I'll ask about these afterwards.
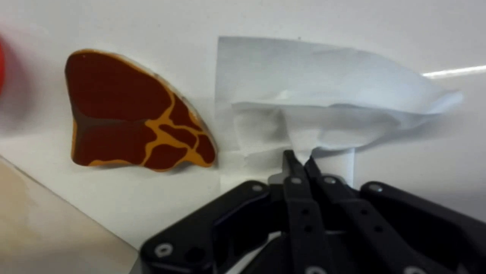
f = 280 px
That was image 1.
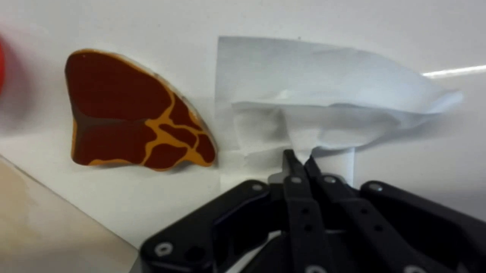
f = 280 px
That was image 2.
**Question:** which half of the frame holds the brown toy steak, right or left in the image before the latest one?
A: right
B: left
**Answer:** B

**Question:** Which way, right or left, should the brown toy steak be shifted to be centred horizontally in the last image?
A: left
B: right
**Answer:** B

